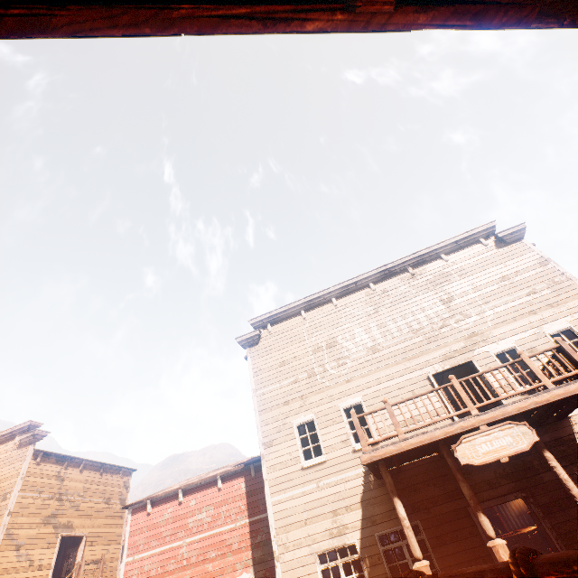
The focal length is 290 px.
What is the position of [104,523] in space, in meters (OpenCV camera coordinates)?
(-12.08, 15.33, 18.91)

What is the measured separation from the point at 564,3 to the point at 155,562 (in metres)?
19.1

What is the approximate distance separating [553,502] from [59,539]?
23.2 metres

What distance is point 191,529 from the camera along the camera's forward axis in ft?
43.4

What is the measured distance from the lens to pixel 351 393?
11.6 m

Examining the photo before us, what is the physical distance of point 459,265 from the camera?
13.6 meters

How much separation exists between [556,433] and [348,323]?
775cm

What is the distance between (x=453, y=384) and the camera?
25.6 ft

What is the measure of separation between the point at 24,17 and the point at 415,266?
1529 centimetres

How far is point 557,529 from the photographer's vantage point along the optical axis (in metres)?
7.72

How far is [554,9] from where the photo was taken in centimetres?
120

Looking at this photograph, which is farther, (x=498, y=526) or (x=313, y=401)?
(x=498, y=526)

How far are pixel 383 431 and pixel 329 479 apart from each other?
254cm

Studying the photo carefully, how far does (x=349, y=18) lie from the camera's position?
2.48 feet

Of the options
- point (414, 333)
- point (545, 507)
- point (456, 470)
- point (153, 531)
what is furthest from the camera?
point (153, 531)

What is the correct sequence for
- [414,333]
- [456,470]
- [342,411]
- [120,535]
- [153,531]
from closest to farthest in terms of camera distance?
[456,470]
[342,411]
[414,333]
[153,531]
[120,535]

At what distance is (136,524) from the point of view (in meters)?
14.1

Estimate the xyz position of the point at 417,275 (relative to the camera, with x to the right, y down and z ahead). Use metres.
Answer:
(6.22, -0.68, 13.97)

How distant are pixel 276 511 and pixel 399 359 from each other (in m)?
7.15

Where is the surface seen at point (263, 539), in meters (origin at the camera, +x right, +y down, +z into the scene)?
(-1.08, 10.49, 12.09)

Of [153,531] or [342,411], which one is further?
[153,531]

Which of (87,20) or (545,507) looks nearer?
(87,20)

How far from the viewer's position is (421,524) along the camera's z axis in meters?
8.66
